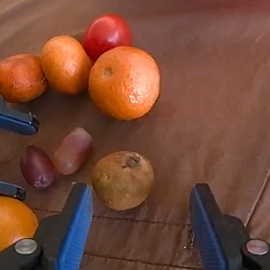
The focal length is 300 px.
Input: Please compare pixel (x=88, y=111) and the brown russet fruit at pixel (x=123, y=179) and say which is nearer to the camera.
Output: the brown russet fruit at pixel (x=123, y=179)
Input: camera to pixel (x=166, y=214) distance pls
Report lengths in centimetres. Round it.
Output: 13 centimetres
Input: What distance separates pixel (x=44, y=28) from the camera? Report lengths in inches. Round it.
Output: 9 inches
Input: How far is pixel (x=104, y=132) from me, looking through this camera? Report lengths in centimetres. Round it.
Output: 16 centimetres
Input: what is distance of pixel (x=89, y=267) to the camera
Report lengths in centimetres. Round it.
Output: 13 centimetres
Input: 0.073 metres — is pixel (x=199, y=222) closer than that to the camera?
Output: no
